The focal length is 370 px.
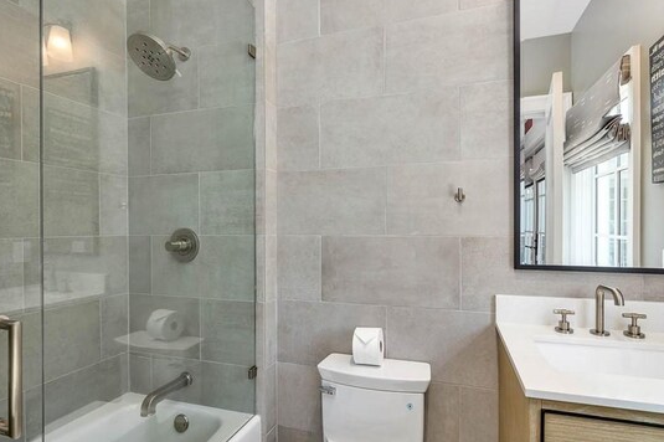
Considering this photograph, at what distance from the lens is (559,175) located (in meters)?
1.26

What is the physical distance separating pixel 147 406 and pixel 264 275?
65cm

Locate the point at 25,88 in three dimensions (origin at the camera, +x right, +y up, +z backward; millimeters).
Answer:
(-1036, 446, -1295)

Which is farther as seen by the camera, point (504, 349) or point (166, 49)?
point (166, 49)

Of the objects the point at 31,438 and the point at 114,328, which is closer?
the point at 31,438

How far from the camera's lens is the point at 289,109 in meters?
1.62

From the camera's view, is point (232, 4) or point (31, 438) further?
point (232, 4)

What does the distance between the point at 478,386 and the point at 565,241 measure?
62 cm

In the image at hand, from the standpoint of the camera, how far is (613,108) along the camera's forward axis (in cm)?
119

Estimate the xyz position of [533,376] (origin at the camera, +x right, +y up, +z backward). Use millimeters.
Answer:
(469, -363, -822)

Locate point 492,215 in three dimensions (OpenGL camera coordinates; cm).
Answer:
(59, 2, -133)

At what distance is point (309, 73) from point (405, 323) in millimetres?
1120

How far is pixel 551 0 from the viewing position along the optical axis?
128 cm

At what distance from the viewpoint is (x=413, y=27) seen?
4.74 ft

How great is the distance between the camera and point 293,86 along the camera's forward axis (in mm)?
1619

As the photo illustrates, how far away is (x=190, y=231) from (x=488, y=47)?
52.6 inches

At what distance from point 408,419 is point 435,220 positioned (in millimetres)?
735

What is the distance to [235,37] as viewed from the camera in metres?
1.55

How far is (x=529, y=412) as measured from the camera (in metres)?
0.79

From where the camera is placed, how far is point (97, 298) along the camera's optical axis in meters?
1.44

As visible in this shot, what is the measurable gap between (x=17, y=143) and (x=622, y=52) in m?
2.04
